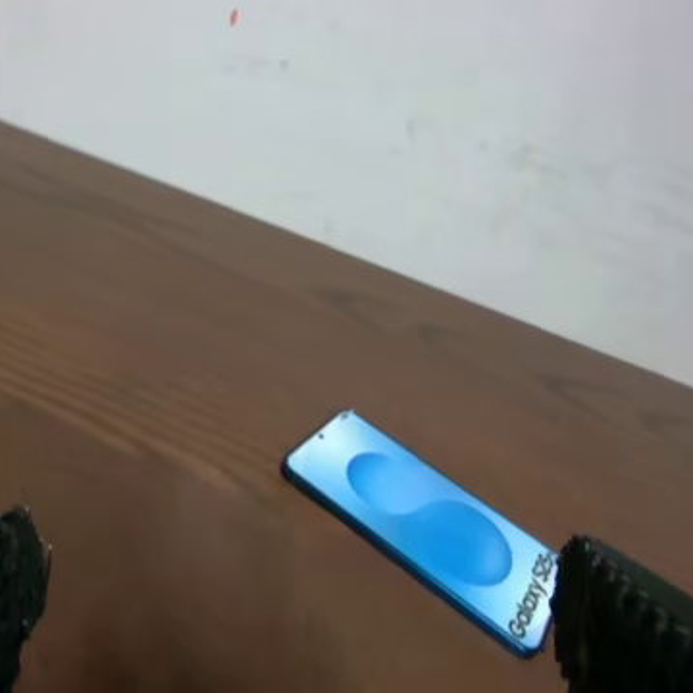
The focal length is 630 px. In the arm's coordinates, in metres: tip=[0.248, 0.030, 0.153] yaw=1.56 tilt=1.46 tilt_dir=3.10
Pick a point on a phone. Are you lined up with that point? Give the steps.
Phone: pixel (428, 524)
Where the gripper would land if lowered straight down: below the image
Gap right in the image ≈ 0.123 m
Gap up in the image ≈ 0.172 m
Image right, in the arm's axes = (cos(yaw), sin(yaw)) = (cos(1.56), sin(1.56)) = (0.011, 1.000)
Image up, in the arm's axes = (-sin(yaw), cos(yaw)) = (-1.000, 0.011)
Move = gap right * image right + gap up * image up = 0.123 * (0.011, 1.000) + 0.172 * (-1.000, 0.011) = (-0.171, 0.125) m
Target = tip + move = (0.248, 0.030) + (-0.171, 0.125) = (0.077, 0.155) m
Distance to move = sqrt((-0.171)^2 + 0.125^2) = 0.212 m
Lined up (within 0.02 m)? 0.212 >= 0.02, so no
